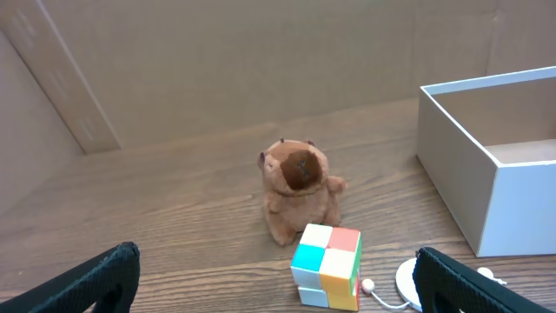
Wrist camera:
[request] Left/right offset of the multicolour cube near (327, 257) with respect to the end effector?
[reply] right by 4.0 centimeters
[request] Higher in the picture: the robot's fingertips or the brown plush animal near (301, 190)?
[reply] the brown plush animal near (301, 190)
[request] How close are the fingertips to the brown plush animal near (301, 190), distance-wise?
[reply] approx. 18.4 centimeters
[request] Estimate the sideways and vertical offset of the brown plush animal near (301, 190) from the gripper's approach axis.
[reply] right by 2.3 centimeters; down by 7.9 centimeters
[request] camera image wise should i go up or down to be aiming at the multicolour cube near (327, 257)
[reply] down
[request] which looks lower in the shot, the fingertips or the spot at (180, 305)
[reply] the spot at (180, 305)
